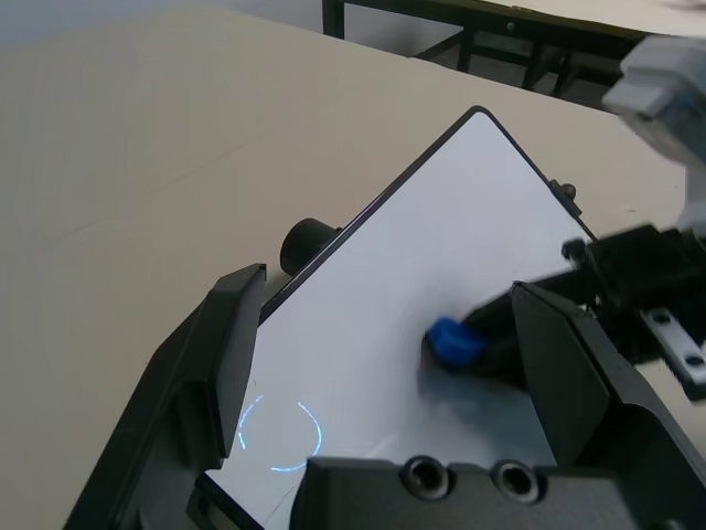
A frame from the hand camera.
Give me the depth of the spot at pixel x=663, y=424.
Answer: ~2.9 in.
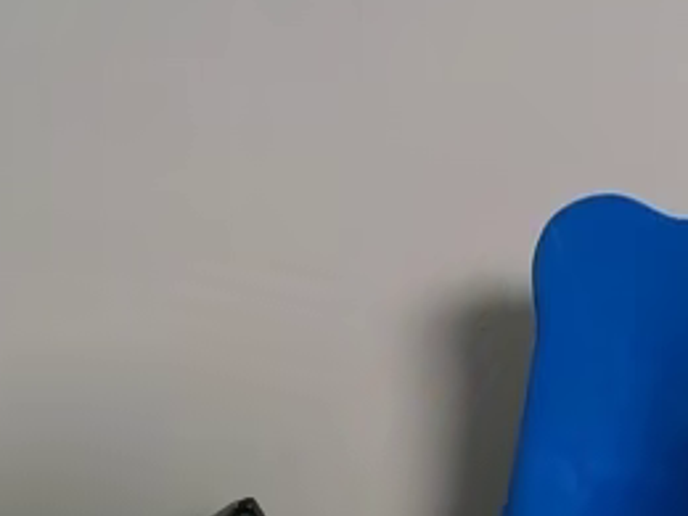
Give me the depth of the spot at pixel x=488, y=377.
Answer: ~6.8 in.
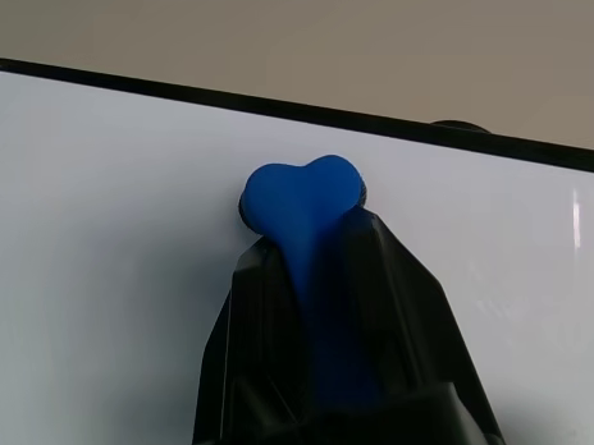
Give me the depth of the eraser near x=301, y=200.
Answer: ~5.0 in.
